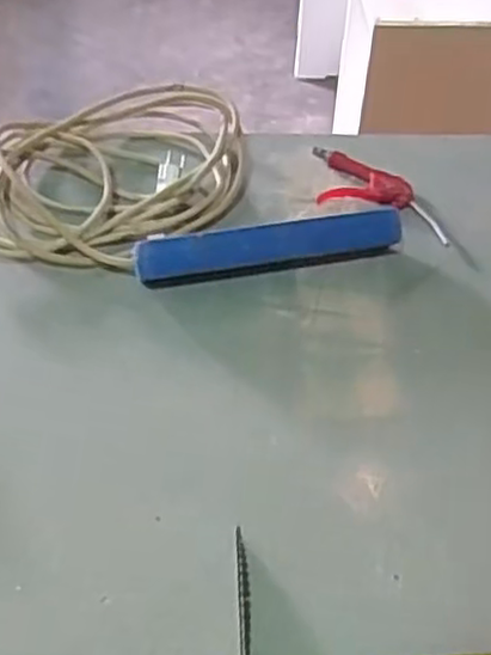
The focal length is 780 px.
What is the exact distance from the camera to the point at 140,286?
0.90 m

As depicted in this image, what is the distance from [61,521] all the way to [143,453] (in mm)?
101

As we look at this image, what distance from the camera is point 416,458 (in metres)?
0.75

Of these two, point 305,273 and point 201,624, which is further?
point 305,273

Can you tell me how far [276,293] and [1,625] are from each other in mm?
455

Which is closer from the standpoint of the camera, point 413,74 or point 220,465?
point 220,465

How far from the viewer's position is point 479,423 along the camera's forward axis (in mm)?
767

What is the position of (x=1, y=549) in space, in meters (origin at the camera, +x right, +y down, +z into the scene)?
(-0.210, 0.191, 0.666)

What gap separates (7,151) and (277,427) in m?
0.51

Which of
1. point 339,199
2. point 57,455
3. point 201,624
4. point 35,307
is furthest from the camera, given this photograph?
point 339,199

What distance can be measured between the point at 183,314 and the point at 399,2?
1.26m

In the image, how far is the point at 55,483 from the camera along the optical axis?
71.2 centimetres

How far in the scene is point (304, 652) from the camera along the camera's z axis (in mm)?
616

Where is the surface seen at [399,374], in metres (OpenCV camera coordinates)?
(0.161, 0.050, 0.815)

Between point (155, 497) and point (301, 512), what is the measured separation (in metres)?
0.13

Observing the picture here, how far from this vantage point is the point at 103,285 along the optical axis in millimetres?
907

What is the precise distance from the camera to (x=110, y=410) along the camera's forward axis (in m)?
0.78

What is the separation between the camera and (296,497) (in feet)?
2.32

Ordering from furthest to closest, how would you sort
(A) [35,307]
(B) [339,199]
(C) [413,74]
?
(C) [413,74]
(B) [339,199]
(A) [35,307]

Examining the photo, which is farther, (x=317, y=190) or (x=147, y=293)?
(x=317, y=190)

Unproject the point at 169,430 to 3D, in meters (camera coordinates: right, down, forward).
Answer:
(-0.075, 0.101, 0.763)

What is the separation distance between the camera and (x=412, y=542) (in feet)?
2.23
